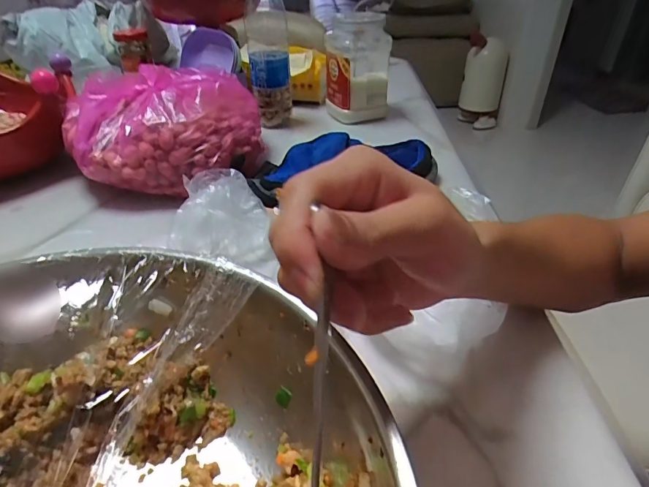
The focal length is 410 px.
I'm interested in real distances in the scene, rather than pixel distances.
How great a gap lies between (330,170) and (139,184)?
37.0 centimetres

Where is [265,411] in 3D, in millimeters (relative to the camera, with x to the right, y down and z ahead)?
(-36, 102, 252)

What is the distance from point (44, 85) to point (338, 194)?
498 mm

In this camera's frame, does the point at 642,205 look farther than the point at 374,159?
Yes

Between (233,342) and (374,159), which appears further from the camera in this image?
(233,342)

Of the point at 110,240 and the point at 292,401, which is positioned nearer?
the point at 292,401

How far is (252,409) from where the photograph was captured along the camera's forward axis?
0.259m

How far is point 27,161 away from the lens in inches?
20.18

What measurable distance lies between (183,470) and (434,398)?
0.540 ft

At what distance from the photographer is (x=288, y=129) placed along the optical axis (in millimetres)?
658

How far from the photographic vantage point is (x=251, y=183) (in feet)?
1.533

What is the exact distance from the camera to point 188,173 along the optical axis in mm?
473

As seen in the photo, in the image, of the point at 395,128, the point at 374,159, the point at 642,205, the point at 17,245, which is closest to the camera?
the point at 374,159

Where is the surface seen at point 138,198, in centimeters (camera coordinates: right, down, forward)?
(-22.3, -5.4, 49.6)

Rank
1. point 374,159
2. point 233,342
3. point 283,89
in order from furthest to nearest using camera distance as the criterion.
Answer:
point 283,89 → point 233,342 → point 374,159

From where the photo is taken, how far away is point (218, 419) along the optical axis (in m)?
0.263

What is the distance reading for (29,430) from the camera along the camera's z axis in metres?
0.228

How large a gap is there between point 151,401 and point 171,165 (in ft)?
0.942

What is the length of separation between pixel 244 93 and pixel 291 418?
432mm

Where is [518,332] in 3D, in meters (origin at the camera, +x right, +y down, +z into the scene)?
(0.156, 0.071, 0.332)

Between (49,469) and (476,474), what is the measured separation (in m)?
0.242

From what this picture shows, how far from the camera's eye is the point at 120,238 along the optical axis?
436 millimetres

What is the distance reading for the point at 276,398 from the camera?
9.79 inches
